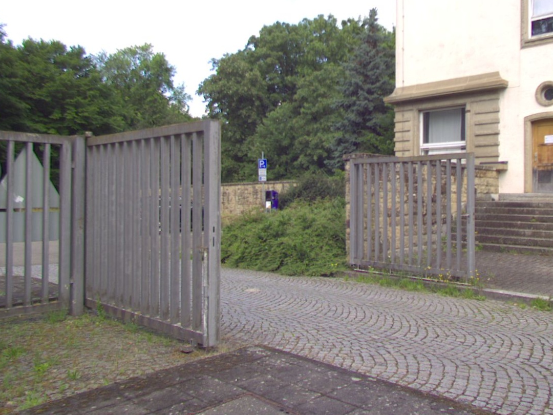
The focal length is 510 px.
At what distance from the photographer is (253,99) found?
4830cm

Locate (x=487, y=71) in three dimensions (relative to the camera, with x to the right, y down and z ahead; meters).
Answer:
(6.54, -4.10, 15.17)

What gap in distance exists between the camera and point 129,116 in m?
69.6

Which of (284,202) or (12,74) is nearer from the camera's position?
(284,202)

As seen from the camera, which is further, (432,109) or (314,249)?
(432,109)

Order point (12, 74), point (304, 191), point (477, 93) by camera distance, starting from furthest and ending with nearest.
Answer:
1. point (12, 74)
2. point (304, 191)
3. point (477, 93)

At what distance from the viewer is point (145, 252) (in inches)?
228

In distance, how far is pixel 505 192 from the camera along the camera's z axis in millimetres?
14848

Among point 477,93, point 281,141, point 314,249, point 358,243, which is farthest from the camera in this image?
point 281,141

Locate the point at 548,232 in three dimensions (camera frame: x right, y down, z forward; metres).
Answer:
(6.19, 0.56, 11.16)

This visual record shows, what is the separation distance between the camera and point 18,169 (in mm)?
6279

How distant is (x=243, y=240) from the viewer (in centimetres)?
1246

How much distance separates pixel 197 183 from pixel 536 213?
10.2 meters

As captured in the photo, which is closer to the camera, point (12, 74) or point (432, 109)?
point (432, 109)

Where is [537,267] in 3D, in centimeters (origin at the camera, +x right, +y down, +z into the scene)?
(506, 114, 953)

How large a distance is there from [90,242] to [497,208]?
10232 millimetres

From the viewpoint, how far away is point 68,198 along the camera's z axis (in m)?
6.58

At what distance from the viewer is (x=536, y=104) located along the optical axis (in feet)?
46.1

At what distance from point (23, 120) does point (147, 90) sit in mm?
24559

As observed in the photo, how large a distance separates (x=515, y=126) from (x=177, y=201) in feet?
40.9

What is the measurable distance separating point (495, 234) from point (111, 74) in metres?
65.4

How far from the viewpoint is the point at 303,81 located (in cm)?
4793

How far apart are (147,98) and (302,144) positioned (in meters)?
38.6
